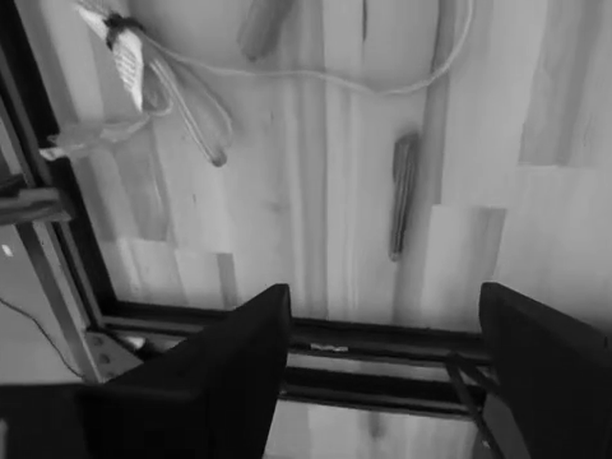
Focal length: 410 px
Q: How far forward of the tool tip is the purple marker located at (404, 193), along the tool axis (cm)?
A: 15 centimetres
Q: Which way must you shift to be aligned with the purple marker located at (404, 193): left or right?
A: right
